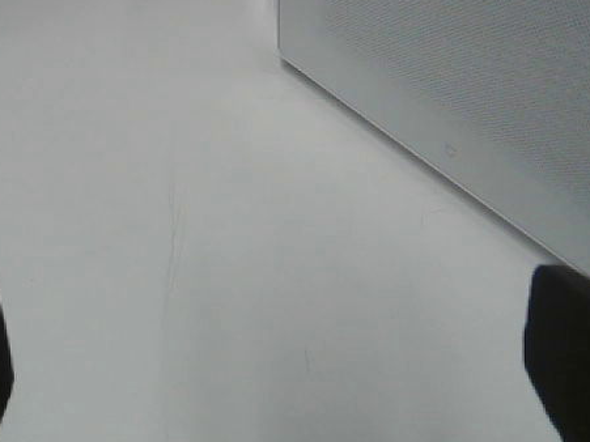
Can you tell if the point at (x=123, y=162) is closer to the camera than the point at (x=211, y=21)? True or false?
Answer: True.
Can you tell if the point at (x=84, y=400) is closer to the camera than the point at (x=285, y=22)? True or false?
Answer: True.
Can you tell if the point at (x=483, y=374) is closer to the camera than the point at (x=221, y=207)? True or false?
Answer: True.
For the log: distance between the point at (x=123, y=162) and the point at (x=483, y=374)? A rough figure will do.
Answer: Roughly 29cm.
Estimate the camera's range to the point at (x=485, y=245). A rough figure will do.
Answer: It's about 44cm away.
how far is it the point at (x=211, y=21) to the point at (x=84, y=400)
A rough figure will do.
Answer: I get 35cm.
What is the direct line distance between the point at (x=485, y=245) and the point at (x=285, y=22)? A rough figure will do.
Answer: About 23cm.
